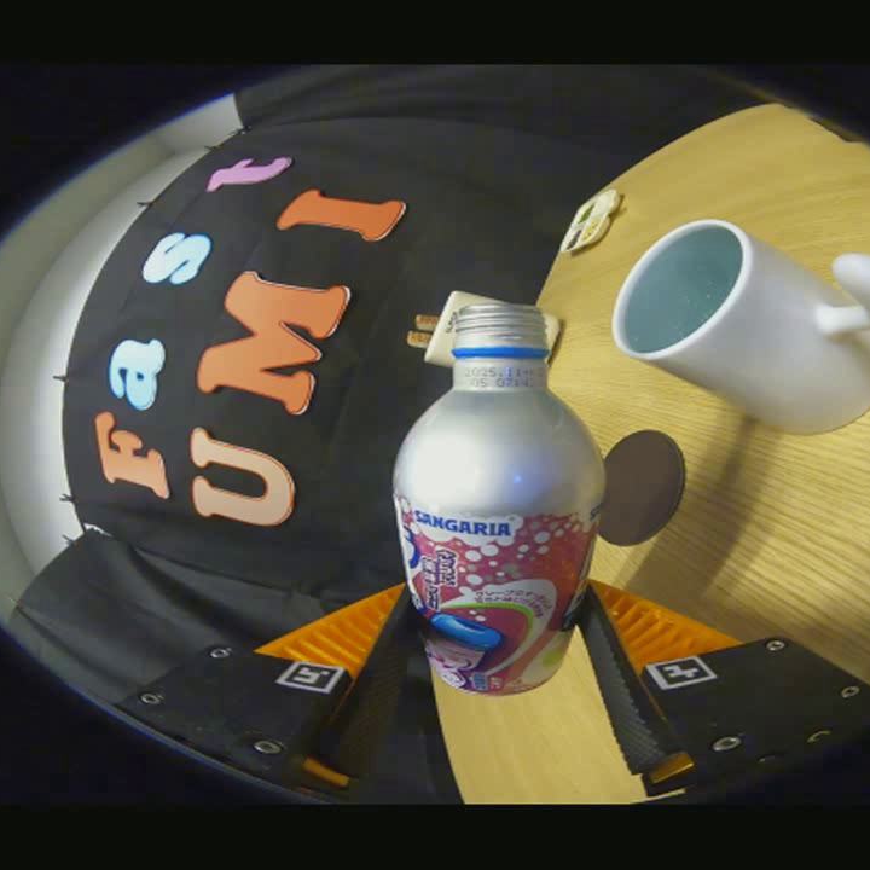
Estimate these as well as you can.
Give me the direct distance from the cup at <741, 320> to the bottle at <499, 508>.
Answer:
About 8.0 centimeters apart.
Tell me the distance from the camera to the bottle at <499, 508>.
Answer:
I'd estimate 9.3 centimeters.
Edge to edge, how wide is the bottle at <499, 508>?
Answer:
Close to 5.6 centimeters.
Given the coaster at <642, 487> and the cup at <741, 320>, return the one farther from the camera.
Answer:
The coaster is the farther one.
